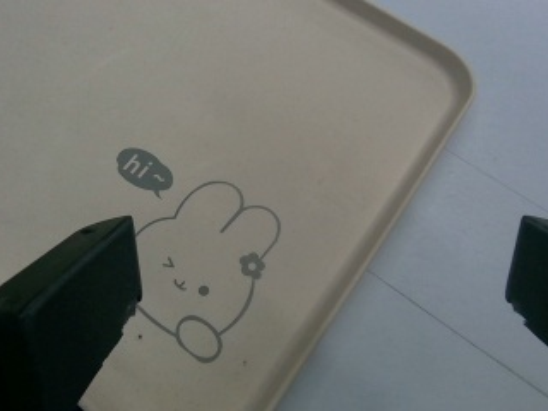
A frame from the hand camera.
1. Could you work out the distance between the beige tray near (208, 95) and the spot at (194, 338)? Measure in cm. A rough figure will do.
13
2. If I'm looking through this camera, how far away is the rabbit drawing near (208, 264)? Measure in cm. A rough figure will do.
17
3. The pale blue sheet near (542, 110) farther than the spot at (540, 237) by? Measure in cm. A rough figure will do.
15
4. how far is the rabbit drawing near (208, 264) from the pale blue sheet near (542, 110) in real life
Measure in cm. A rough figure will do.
23
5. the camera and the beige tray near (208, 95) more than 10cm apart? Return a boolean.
True
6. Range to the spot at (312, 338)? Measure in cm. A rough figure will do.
16
